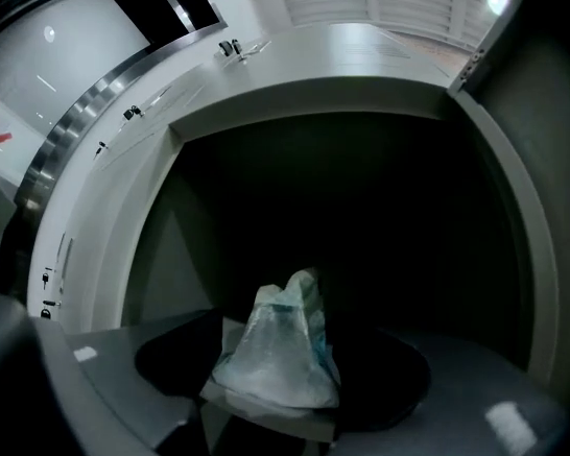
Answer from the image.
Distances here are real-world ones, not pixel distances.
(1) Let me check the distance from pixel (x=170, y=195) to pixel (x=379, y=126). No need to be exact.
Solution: ~20 cm
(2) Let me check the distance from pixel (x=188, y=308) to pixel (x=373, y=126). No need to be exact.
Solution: ~27 cm
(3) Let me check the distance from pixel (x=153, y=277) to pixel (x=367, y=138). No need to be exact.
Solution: ~23 cm
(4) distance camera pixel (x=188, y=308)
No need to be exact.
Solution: ~17 cm
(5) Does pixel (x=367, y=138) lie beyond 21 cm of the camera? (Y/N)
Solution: N
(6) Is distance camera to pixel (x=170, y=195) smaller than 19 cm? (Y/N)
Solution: Y
